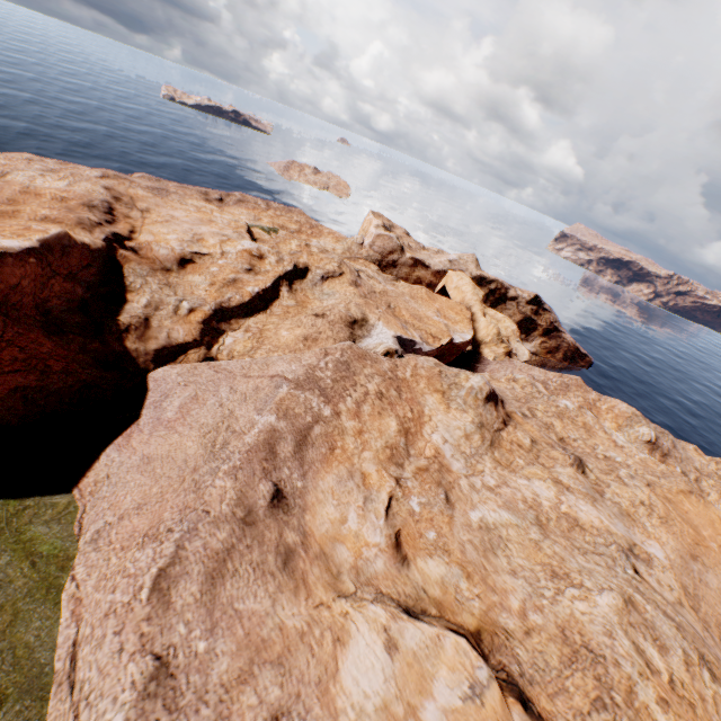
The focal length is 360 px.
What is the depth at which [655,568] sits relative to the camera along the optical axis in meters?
20.8

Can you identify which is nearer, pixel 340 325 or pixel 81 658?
pixel 81 658

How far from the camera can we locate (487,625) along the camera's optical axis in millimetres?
15617

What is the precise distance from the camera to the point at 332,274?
40594mm

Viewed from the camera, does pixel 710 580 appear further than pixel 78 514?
Yes

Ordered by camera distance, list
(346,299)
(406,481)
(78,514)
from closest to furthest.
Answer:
1. (78,514)
2. (406,481)
3. (346,299)

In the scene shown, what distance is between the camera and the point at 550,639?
15273 millimetres

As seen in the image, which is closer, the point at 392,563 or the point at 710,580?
the point at 392,563

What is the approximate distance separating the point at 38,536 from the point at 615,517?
100 ft

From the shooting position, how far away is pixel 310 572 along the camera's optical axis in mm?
14523

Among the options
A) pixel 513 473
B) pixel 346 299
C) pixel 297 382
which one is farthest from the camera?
pixel 346 299

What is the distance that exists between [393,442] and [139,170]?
3274 inches

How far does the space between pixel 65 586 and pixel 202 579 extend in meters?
4.57

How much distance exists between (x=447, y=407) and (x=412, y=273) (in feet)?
128

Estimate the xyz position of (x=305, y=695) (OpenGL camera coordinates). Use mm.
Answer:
(-1670, -10241, -11016)

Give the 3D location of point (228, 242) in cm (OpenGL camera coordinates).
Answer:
(-1385, 1232, -3772)

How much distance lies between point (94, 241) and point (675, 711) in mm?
39115

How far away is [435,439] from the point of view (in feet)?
79.9

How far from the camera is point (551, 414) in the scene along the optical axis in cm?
3422

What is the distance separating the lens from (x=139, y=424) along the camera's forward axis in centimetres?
1942

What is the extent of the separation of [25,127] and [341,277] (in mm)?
79606

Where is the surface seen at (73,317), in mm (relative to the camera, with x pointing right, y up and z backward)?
(-16751, 2534, -21062)

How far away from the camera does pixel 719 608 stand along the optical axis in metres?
20.7
